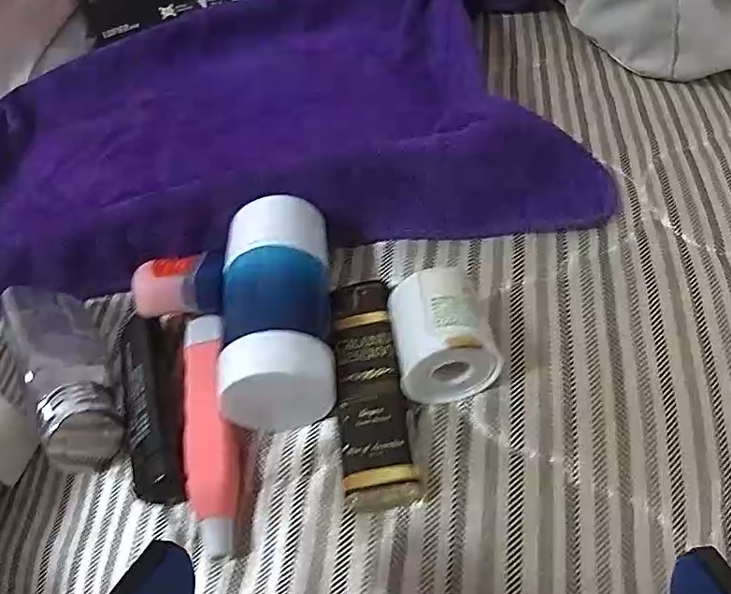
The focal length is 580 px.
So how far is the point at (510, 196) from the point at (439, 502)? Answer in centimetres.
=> 11.1
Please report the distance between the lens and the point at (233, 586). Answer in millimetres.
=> 151
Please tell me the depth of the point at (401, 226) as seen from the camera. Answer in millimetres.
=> 215
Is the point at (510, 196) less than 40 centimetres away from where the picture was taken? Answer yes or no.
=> yes
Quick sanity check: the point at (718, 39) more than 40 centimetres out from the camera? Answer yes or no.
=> no
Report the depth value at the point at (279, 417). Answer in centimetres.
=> 17.3
